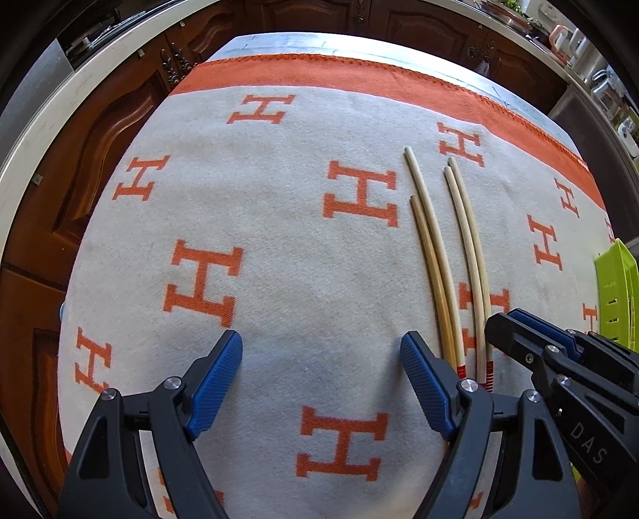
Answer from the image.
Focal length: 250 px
1. The point at (447, 169): how much farther than the point at (261, 420)? I need it in centimetres.
My estimate is 4.6 centimetres.
2. Please tell me the depth of the point at (212, 245) as seen from the camera. I need it in centimetres.
Roughly 13.5 centimetres.
3. Camera-to-point at (526, 308) range? I need it in centimetres.
Depth: 12.9 centimetres.
4. Range to the point at (148, 243)? I need it in centimetres.
Roughly 13.4 centimetres from the viewpoint.
5. distance from camera to the point at (122, 215)? I need it in centimetres.
The point at (122, 215) sits about 14.0 centimetres away.
6. Distance, the point at (148, 243) to the point at (261, 420)? I need it in centimetres.
The distance is about 13.0 centimetres.
7. Now find how far the point at (526, 308) is from the point at (341, 268). I need it in centimetres.
roughly 14.1 centimetres
8. How far does the camera sit from the point at (341, 268)? I need it in centimetres.
Approximately 13.3 centimetres.
